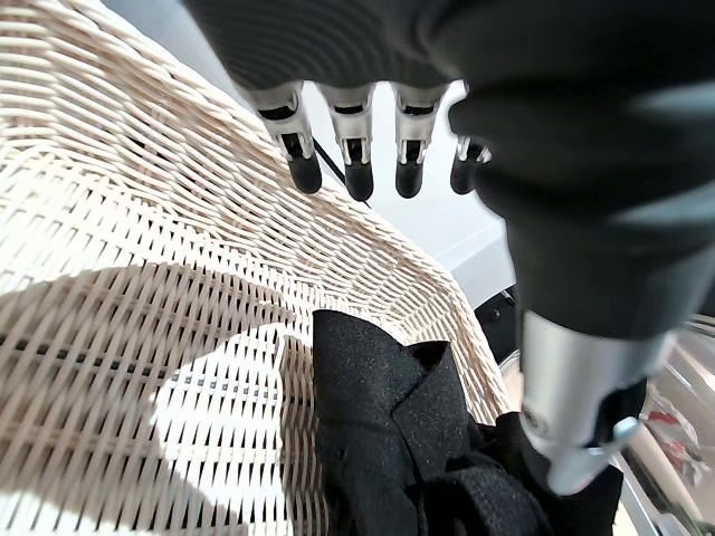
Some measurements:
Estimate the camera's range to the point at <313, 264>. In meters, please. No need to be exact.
0.24 meters
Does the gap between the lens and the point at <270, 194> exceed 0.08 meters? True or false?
True
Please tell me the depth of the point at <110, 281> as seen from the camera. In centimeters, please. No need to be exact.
15 centimeters
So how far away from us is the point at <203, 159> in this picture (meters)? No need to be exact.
0.18 meters
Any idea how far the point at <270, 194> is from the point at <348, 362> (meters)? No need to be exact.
0.11 meters
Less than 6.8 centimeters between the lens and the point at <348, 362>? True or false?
False
